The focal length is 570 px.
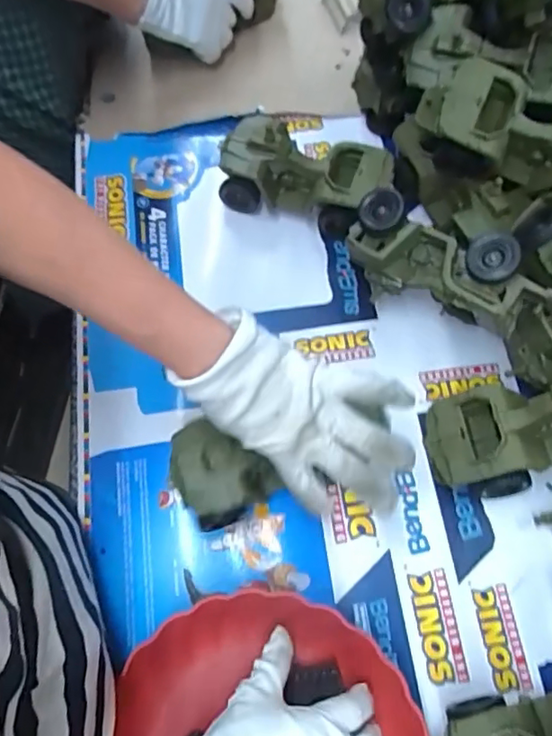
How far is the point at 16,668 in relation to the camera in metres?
0.281

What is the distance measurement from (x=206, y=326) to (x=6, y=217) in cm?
13.2

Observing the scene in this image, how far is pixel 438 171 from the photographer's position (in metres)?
0.576

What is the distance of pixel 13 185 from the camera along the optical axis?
0.332 meters

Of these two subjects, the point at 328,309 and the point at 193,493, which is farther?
the point at 328,309

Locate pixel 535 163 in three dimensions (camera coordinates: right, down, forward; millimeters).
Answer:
(245, -193, 538)

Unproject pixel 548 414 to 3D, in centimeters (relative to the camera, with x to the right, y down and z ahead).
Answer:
(21.1, 3.6, 43.9)

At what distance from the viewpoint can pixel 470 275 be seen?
487 mm

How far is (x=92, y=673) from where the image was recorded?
0.360 m

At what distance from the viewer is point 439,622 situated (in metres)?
0.474

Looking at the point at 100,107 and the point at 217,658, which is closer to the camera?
the point at 217,658

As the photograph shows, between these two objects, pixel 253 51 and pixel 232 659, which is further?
pixel 253 51

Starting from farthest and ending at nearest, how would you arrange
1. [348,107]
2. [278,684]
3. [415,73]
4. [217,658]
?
[348,107]
[415,73]
[217,658]
[278,684]

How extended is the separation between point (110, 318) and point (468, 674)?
15.49 inches

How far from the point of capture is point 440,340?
575 millimetres

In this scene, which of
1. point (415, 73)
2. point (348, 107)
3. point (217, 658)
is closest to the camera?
point (217, 658)

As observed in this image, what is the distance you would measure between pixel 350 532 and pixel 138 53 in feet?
2.064

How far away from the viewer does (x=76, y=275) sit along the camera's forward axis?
341 mm

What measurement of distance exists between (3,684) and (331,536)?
11.55 inches

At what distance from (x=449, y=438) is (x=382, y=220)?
211 mm

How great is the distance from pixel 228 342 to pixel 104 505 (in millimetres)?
236

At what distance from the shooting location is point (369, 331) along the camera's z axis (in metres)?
0.579

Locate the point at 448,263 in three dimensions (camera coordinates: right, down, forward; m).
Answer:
(0.152, -0.092, 0.501)
